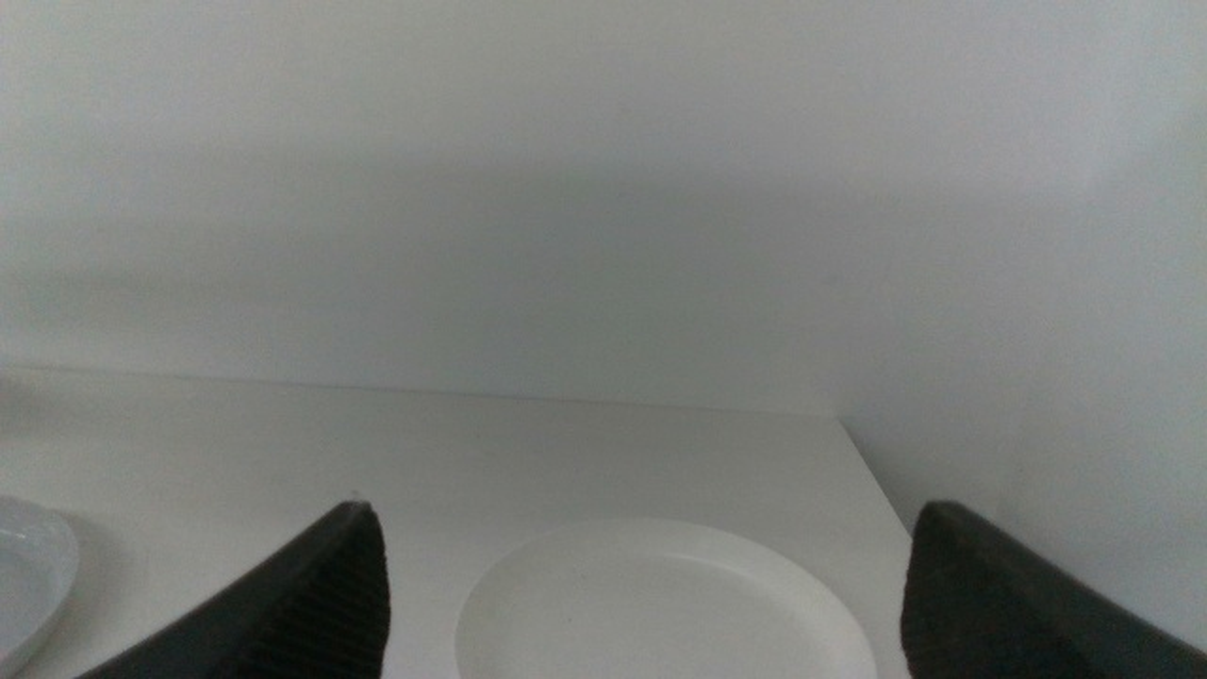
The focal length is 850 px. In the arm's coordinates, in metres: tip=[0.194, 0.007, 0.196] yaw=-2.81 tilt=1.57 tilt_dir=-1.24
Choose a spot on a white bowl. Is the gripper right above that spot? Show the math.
White bowl: at (40, 549)
Where the gripper would land: below the picture
Error right in the picture: about -0.263 m
Error up in the picture: about 0.257 m
Picture right, in the arm's axes = (cos(yaw), sin(yaw)) = (cos(-2.81), sin(-2.81)) = (-0.946, -0.326)
Picture up, in the arm's axes = (-sin(yaw), cos(yaw)) = (0.326, -0.946)
Move = error right * picture right + error up * picture up = -0.263 * (-0.946, -0.326) + 0.257 * (0.326, -0.946) = (0.333, -0.157) m
Goal = tip + move = (0.194, 0.007) + (0.333, -0.157) = (0.527, -0.150) m
Distance to move = sqrt(0.333^2 + (-0.157)^2) = 0.368 m
Lined up (within 0.02 m)? 0.368 >= 0.02, so no
